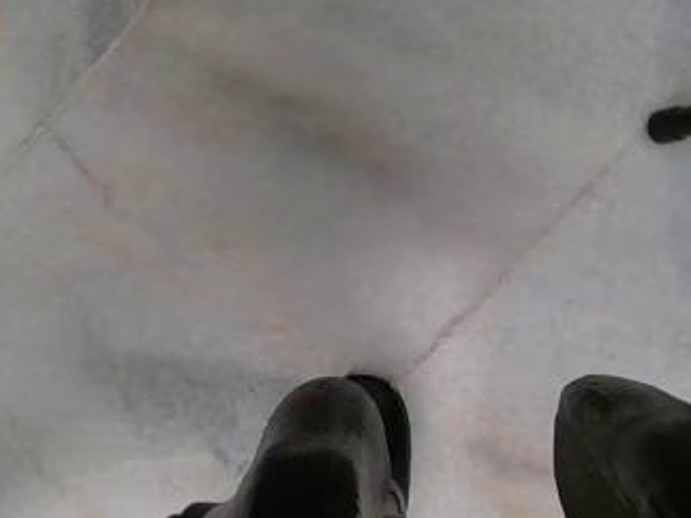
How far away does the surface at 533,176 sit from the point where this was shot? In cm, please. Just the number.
63.5

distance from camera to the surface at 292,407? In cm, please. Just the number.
9.0

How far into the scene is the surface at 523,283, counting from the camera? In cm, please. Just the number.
62.9

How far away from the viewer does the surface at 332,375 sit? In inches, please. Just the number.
24.8

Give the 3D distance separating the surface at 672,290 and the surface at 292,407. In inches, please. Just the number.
23.2

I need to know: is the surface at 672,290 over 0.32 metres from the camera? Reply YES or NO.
YES

